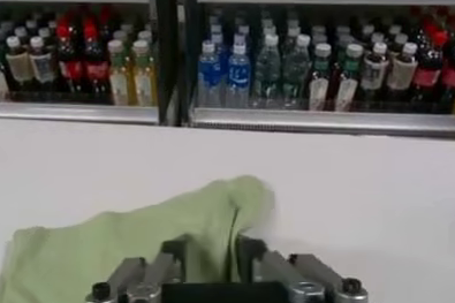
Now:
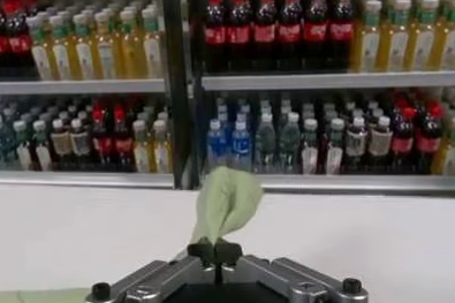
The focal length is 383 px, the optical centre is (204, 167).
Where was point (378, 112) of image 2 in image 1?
[401, 37]
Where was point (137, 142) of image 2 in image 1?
[114, 67]
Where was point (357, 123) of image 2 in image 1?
[378, 50]
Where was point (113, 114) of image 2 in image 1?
[83, 32]
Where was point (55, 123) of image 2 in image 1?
[11, 42]
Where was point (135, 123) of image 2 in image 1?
[110, 44]
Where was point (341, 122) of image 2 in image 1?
[359, 48]
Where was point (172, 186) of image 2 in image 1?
[156, 121]
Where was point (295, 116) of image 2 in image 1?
[305, 40]
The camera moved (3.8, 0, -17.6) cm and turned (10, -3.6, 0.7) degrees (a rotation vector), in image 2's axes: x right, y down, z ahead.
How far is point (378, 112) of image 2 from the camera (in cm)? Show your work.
In image 1: (401, 37)
Lens distortion: small
With the camera's turn undone = (401, 37) rotated by (-10, 3.6, -0.7) degrees = (422, 102)
Parallax in x = 422 - 378 = 44 px
Pixels from centre = 422 - 204 = 218 px
Depth = (focal length · move right - pixels from centre · move ahead) / parallax = (383 · 3.8 - 218 · (-17.6)) / 44 = (1455.4 - (-3836.8)) / 44 = 5292.2 / 44 = 120.3 cm
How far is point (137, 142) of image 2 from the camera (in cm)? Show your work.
In image 1: (114, 67)
Lens distortion: small
With the camera's turn undone = (114, 67) rotated by (-10, 3.6, -0.7) degrees = (141, 138)
Parallax in x = 141 - 137 = 4 px, too small to triangulate
Estimated depth ≈ 127.7 cm
